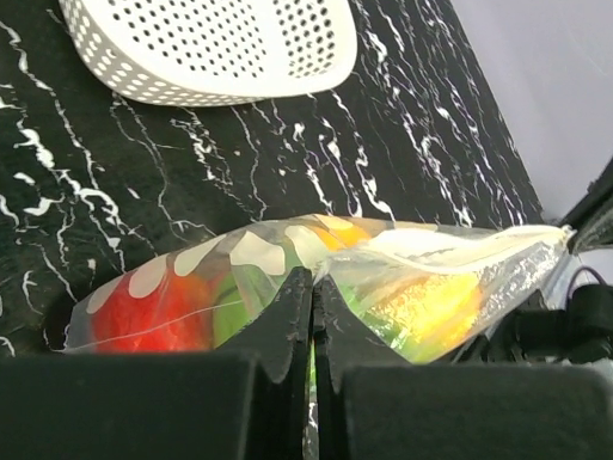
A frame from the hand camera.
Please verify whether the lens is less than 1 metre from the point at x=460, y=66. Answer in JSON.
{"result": true}
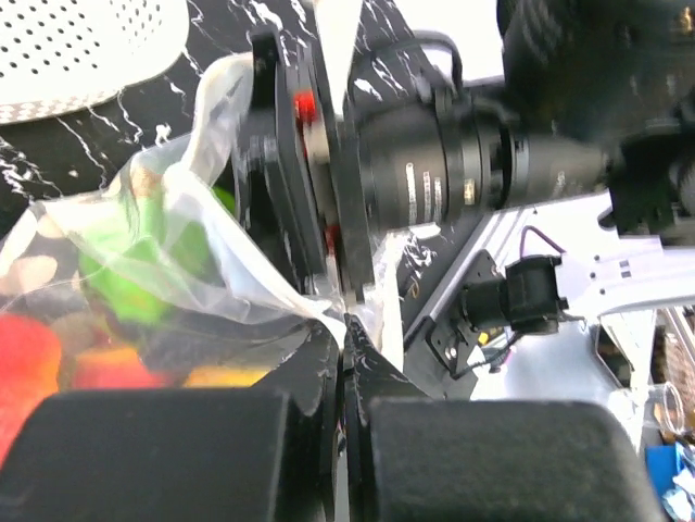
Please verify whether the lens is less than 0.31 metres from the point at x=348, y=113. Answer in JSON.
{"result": true}
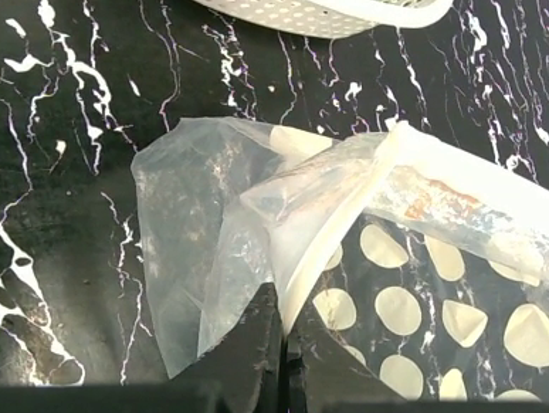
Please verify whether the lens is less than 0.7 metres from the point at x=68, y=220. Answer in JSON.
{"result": true}
